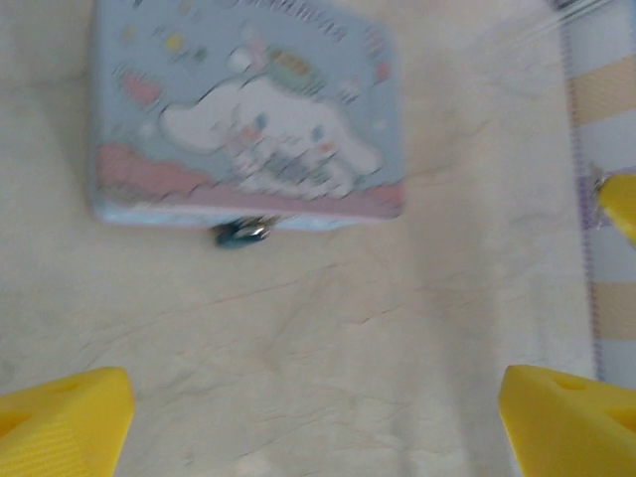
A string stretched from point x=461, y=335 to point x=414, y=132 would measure 206 mm.
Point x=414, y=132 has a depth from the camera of 382 mm.
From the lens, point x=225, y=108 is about 184 mm away.
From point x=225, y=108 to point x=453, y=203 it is 291 mm.
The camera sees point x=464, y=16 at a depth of 461 mm.
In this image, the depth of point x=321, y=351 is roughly 290 mm.
